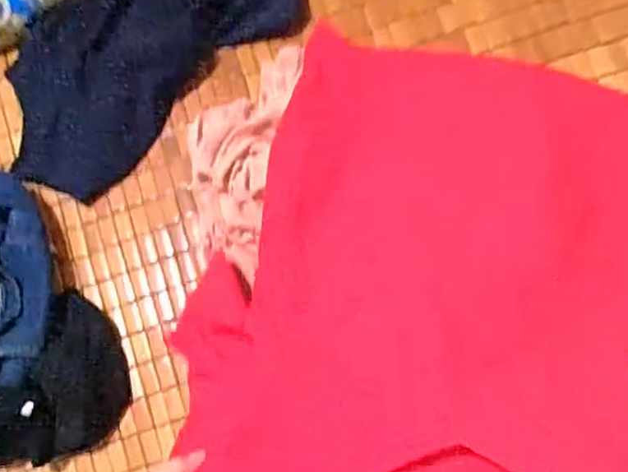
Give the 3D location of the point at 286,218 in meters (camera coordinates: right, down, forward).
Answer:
(-0.027, -0.014, 0.605)

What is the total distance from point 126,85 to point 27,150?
14.0 cm

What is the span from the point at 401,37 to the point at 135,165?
333 millimetres

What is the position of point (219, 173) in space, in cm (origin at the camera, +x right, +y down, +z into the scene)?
(-9.6, -6.0, 63.9)

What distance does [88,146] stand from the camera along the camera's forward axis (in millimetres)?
731

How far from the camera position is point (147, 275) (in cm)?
69.5

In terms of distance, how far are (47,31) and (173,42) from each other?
145 mm

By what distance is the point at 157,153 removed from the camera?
728mm

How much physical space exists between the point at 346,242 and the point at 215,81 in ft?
0.888

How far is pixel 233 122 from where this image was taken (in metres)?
0.683

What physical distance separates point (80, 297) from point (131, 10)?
0.323m

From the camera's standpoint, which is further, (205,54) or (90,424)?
(205,54)

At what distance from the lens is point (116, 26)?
73.0 cm

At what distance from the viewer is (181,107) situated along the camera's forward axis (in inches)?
28.98

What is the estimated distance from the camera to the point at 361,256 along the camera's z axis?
1.937 ft

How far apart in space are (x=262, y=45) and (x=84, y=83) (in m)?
0.207

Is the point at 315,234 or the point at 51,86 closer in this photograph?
the point at 315,234

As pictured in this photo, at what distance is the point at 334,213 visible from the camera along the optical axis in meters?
0.601

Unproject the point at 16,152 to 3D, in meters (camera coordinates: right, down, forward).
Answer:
(-0.348, -0.093, 0.749)

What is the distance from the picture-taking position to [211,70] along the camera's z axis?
0.740 metres

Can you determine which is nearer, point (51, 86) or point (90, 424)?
point (90, 424)
